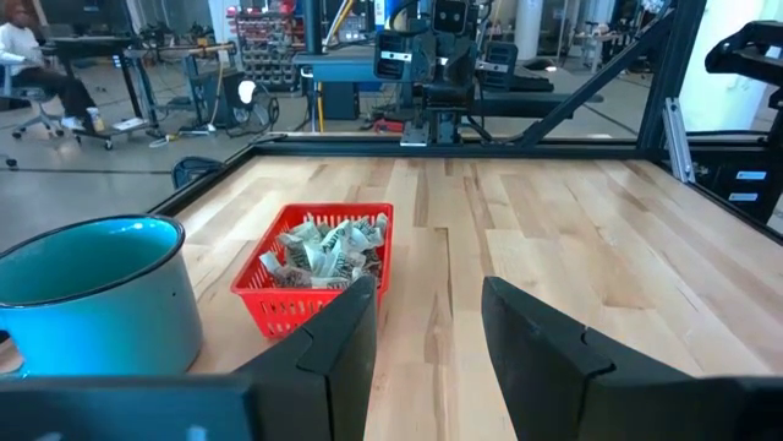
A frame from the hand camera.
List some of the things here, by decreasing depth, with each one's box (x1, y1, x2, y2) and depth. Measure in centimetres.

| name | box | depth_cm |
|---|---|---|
| black standing desk | [43, 37, 158, 149] | 287.5 |
| blue enamel pot | [0, 216, 202, 375] | 23.0 |

